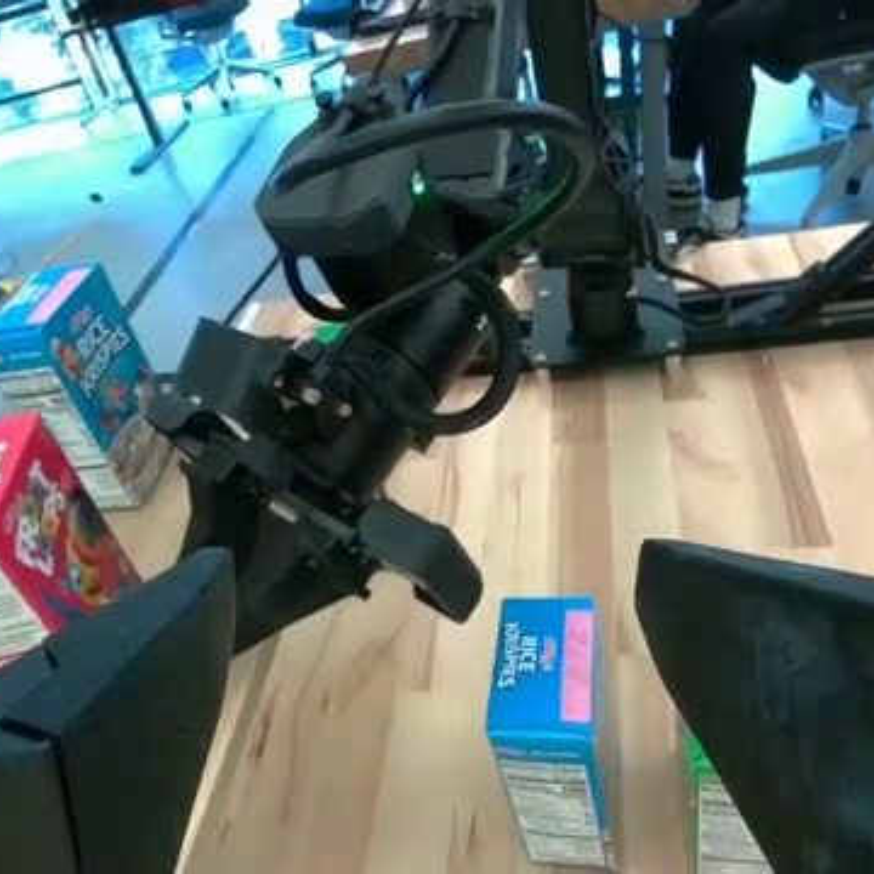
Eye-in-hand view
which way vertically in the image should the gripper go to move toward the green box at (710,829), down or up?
down
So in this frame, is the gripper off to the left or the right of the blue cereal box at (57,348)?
right
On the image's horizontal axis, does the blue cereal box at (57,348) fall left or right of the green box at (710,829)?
left
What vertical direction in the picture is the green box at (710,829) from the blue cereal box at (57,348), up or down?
down
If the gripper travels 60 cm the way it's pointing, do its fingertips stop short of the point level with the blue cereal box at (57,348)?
no
